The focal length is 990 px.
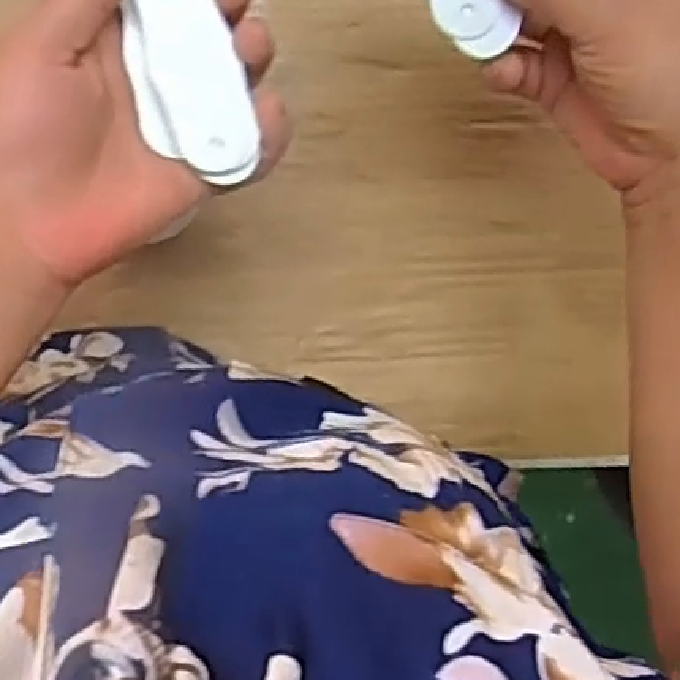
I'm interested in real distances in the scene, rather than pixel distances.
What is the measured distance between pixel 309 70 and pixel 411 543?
1.135ft

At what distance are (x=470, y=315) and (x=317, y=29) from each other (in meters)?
0.177

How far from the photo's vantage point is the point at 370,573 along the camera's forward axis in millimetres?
234

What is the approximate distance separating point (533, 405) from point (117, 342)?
228 millimetres

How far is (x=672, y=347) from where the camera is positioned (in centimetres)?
37.8

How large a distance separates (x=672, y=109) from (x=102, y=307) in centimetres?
31.3

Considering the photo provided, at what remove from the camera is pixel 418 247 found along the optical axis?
1.834ft

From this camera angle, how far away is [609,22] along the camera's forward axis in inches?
13.28

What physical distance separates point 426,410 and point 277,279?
109mm

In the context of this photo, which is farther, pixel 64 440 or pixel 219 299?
pixel 219 299

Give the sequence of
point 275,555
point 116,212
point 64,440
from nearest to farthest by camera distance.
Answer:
point 275,555
point 64,440
point 116,212

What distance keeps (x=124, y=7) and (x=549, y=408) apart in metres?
0.317

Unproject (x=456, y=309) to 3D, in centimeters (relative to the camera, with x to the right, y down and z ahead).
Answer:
(6.5, -1.7, 56.0)

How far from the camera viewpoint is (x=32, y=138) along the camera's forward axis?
32.1 centimetres

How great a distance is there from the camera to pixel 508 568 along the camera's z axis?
0.844 ft

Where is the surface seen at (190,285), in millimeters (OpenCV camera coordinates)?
(-80, -29, 529)

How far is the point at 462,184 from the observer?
0.559m

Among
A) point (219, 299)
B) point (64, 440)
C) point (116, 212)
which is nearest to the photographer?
point (64, 440)

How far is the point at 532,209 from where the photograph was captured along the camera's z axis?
556mm

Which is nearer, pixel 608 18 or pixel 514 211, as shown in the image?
pixel 608 18

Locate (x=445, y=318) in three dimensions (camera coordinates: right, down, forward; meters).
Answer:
(0.059, -0.012, 0.560)

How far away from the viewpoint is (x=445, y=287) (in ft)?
1.838

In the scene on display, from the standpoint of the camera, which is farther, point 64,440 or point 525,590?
point 64,440
